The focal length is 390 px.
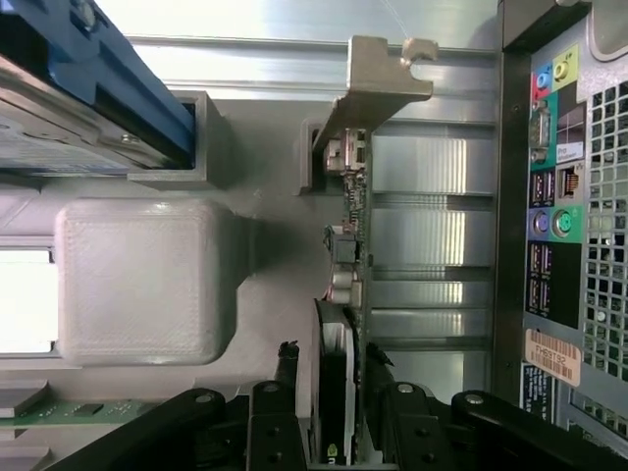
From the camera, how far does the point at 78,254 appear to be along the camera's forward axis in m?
0.06

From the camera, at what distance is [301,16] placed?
8.14 inches

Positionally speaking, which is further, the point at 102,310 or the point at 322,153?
the point at 322,153

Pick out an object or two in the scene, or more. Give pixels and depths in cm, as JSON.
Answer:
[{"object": "silvery bracket", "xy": [378, 84], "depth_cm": 8.4}, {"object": "gpu", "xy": [346, 293], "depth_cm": 13.9}]

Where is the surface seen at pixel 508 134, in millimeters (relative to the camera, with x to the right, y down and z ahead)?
(100, -54, 197)

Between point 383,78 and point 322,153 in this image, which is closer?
point 383,78

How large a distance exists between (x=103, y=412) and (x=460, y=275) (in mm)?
199

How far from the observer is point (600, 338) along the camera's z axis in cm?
15.2

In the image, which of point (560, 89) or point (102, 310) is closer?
point (102, 310)

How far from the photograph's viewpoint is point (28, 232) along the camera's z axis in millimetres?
196

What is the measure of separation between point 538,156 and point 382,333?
12.1 centimetres

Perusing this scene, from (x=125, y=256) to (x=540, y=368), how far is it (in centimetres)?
19.9

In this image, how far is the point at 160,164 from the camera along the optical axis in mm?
157

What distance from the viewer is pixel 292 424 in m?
0.09

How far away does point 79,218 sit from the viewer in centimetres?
6.3

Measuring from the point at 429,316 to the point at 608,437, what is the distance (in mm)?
92

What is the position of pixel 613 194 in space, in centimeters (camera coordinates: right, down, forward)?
(11.5, -1.7, 14.6)

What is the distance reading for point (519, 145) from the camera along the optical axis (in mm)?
197
